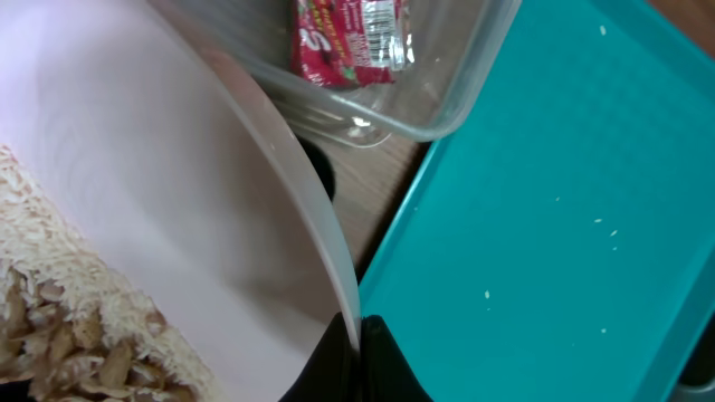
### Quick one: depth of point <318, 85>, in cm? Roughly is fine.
Approx. 22 cm

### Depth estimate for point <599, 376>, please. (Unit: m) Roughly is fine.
Approx. 0.32 m

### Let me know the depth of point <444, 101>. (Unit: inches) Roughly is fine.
Approx. 10 in

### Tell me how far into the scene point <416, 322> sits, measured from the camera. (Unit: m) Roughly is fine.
Approx. 0.26 m

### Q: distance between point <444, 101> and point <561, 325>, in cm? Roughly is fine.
Approx. 21 cm

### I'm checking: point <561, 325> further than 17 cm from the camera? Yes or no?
Yes

